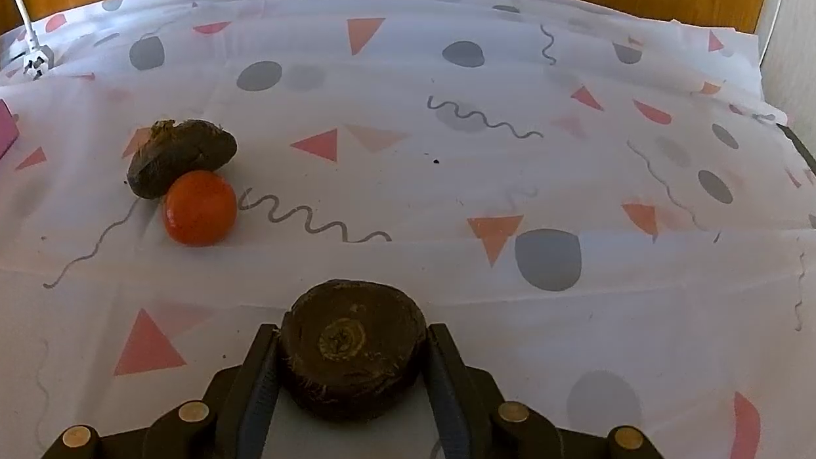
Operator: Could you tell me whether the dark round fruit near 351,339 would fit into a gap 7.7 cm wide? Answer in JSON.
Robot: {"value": true}
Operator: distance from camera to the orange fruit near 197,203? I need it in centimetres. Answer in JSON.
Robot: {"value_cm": 14.3}
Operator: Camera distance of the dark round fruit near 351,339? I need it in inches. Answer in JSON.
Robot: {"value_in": 4.1}
